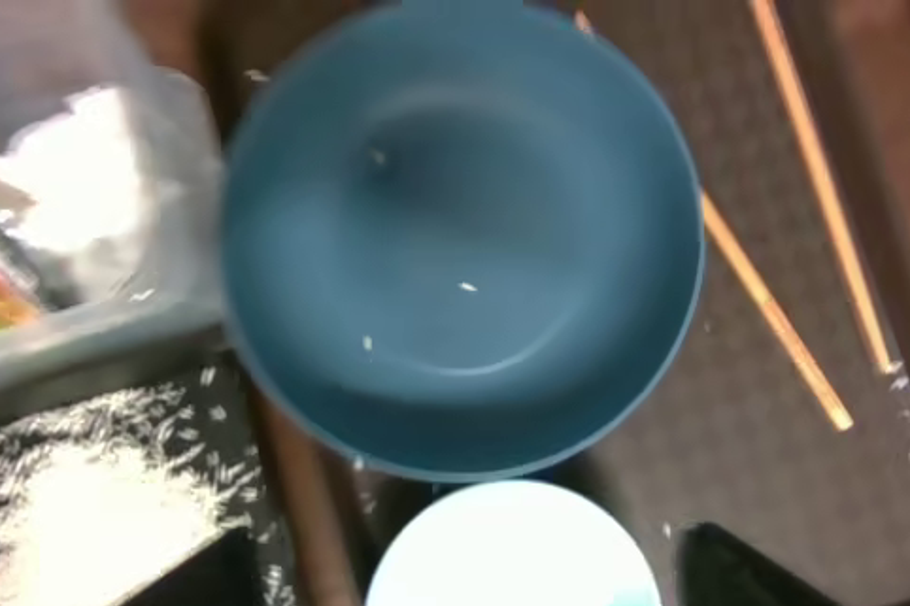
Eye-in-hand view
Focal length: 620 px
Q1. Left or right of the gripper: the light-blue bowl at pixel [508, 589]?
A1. right

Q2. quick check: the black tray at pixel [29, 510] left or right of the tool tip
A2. left

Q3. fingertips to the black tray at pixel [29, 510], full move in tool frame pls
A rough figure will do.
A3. left by 21cm / down by 13cm / forward by 15cm

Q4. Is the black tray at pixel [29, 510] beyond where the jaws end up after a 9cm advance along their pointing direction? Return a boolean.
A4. true

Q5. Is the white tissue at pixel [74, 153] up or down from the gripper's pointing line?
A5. up

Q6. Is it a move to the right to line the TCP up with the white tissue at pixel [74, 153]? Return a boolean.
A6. false

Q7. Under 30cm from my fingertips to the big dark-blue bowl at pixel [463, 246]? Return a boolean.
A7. true

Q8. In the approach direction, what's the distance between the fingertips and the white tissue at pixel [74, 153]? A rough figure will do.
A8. about 20cm

